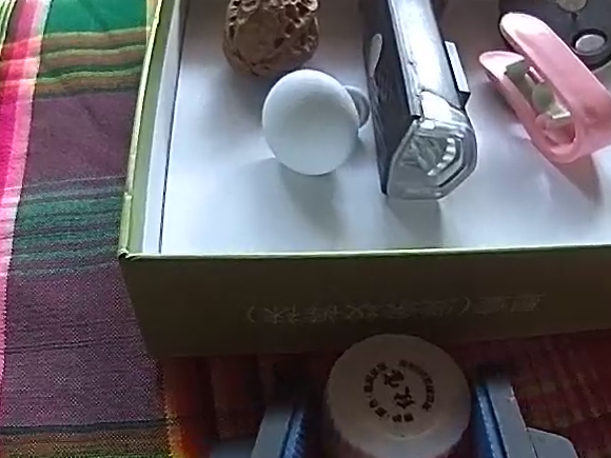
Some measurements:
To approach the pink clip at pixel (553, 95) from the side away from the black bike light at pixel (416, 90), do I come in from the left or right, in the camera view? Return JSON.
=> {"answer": "right"}
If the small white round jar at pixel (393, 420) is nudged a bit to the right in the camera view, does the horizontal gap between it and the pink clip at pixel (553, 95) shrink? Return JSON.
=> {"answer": "yes"}
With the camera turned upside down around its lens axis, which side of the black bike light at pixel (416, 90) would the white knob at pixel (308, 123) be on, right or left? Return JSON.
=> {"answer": "right"}
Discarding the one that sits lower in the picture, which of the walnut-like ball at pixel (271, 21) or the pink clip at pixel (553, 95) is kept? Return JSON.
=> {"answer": "the walnut-like ball"}
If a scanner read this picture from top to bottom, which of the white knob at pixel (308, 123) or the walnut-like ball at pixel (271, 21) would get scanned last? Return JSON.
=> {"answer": "the white knob"}
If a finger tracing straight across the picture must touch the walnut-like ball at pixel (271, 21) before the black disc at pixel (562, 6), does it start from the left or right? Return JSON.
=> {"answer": "left"}
